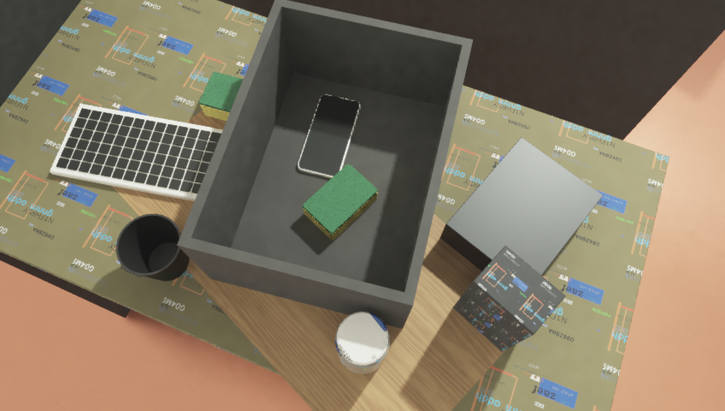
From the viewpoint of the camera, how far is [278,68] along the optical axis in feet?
2.906

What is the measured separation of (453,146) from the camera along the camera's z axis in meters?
0.934

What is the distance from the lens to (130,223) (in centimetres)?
78.8

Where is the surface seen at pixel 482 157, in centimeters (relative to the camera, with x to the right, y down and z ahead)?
(20.0, -7.9, 92.6)

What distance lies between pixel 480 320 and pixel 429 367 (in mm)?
102

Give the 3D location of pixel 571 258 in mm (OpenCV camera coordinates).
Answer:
(324, 82, 863)

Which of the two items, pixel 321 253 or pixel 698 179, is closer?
pixel 321 253

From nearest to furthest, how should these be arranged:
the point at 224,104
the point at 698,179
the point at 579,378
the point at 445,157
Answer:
the point at 445,157, the point at 579,378, the point at 224,104, the point at 698,179

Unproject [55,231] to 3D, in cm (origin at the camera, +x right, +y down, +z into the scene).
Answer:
(-48.2, 4.1, 87.5)

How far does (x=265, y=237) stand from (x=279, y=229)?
25 mm

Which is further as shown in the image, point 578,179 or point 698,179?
point 698,179

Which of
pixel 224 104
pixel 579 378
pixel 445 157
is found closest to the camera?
pixel 445 157

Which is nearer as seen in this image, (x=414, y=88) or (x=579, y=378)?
(x=579, y=378)

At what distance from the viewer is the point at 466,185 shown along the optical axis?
0.908 metres

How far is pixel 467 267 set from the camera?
0.857 metres

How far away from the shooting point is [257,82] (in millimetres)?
803

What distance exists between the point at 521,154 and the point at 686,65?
43.5cm

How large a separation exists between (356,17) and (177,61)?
1.204 ft

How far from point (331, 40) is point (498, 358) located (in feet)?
1.781

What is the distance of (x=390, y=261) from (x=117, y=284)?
0.416 meters

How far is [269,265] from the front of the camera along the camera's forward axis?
0.681 meters

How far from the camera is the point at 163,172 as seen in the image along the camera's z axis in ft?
2.935

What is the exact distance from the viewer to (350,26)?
830 millimetres
